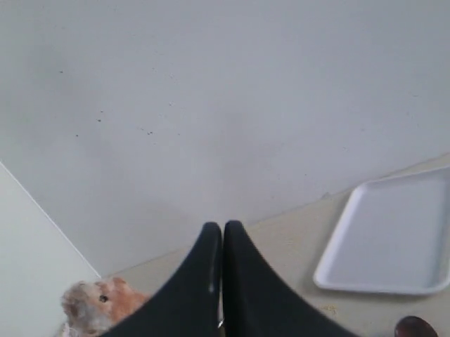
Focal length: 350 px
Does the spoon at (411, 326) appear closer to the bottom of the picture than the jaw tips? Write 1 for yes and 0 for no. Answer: 1
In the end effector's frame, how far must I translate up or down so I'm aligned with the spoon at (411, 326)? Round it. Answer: 0.24 m down
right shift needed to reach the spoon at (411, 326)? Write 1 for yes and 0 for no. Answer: 1
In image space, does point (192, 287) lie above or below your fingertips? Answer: below
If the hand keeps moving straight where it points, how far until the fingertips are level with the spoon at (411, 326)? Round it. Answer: 0.19 m
